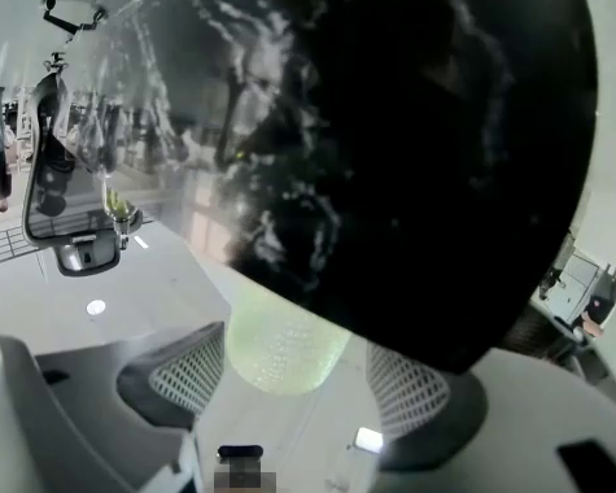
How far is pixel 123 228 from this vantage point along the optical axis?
252 mm

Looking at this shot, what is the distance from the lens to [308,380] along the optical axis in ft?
0.24

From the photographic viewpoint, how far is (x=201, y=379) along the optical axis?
0.210ft

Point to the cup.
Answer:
[285, 343]

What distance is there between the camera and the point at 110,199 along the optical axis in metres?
0.21

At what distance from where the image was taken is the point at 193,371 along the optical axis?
0.192 feet
